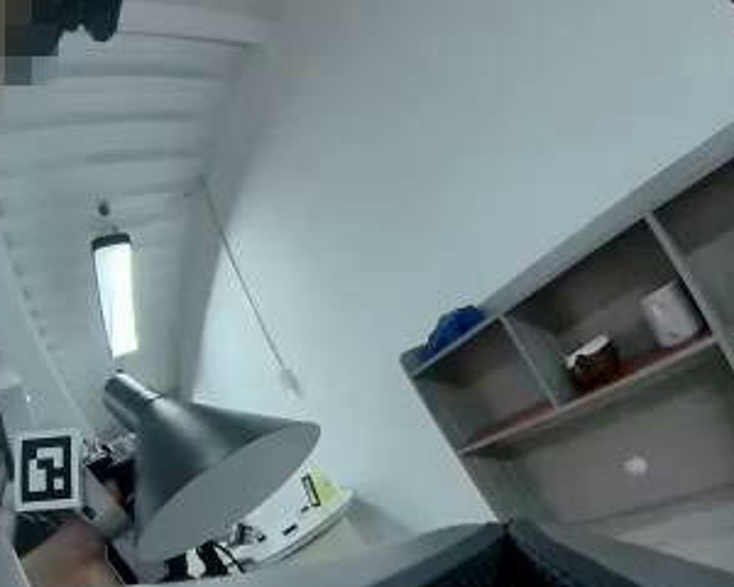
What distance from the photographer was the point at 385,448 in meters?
1.320

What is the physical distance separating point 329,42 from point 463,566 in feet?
4.646

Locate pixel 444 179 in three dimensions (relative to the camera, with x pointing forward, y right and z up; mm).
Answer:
(872, 170, 275)

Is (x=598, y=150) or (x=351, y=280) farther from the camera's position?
(x=351, y=280)

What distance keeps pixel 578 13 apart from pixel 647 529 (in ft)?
3.442

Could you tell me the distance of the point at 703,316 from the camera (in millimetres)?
397

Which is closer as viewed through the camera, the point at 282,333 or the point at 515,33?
the point at 515,33

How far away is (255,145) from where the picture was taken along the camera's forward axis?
5.453ft

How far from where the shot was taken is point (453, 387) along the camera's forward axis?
88.8cm

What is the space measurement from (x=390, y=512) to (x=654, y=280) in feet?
4.543

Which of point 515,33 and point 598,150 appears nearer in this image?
point 598,150

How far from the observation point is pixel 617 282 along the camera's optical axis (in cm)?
57.3

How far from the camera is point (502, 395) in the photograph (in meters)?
0.820

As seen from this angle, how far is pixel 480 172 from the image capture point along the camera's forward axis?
784mm

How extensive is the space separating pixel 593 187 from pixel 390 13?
0.769m

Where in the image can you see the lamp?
(211, 451)

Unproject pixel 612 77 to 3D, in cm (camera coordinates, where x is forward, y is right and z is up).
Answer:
(52.4, 39.8, 41.4)

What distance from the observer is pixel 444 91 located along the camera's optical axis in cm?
83.5
